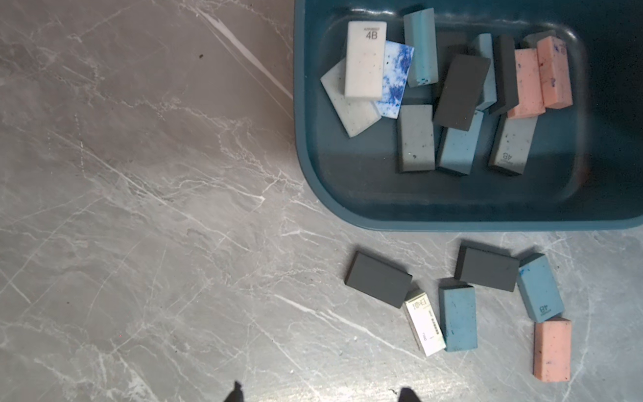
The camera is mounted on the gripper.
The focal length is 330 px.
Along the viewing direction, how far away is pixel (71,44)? It's about 230 mm away.
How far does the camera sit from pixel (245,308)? Pixel (245,308) sits about 234 mm away.
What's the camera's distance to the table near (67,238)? I'd estimate 224 mm.
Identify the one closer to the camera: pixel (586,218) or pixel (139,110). Pixel (586,218), it seems.
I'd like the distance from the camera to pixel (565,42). That's 263 mm.
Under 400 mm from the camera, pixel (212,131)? yes
